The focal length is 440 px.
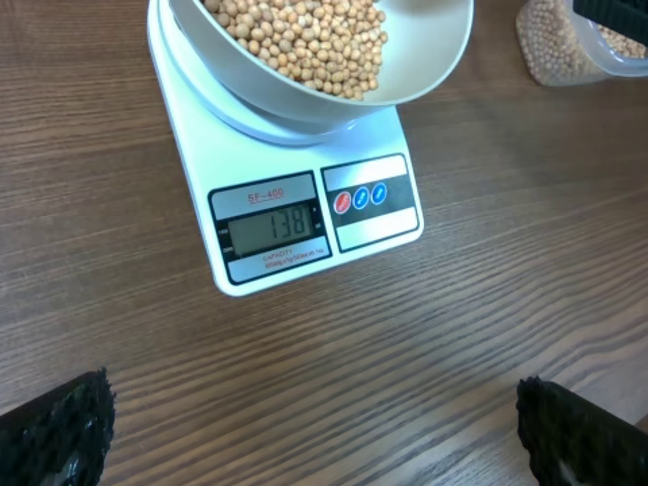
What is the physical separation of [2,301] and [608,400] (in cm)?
46.4

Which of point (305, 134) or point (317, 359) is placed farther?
point (317, 359)

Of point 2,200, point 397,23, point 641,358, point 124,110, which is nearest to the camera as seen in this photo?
point 2,200

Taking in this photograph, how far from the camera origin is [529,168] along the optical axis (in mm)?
389

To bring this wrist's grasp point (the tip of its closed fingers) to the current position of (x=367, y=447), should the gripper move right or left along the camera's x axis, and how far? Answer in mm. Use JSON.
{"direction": "right", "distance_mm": 29}

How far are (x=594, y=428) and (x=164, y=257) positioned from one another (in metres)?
0.224

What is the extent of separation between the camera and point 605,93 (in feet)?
1.497

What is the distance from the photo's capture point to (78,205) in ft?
0.771

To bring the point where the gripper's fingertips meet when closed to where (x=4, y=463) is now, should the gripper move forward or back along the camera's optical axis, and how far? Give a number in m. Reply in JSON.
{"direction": "back", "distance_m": 0.030}

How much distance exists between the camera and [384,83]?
0.267 meters

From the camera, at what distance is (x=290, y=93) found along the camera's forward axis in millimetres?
193

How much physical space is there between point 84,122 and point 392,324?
0.228 metres

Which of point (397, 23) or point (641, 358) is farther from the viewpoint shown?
point (641, 358)

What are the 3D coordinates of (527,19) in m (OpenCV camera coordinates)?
(0.184, -0.203, 0.393)

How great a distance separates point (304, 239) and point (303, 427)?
11.5cm

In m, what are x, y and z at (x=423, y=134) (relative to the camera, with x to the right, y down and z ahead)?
(0.078, -0.085, 0.343)

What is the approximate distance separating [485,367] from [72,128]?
0.321 meters

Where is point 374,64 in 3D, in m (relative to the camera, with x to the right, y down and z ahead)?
(0.032, -0.112, 0.273)

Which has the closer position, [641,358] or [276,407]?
[276,407]

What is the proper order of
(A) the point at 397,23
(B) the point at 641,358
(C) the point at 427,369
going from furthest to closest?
(B) the point at 641,358 → (C) the point at 427,369 → (A) the point at 397,23

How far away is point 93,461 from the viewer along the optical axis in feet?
0.291

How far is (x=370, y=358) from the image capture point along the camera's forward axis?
295mm

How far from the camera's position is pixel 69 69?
243 mm

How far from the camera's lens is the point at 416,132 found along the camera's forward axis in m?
0.340

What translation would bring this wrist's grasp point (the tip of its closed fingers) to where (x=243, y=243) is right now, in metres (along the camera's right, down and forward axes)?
(-0.046, -0.033, 0.156)

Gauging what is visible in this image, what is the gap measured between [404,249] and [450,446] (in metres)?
0.145

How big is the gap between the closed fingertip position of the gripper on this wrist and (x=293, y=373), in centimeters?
18.3
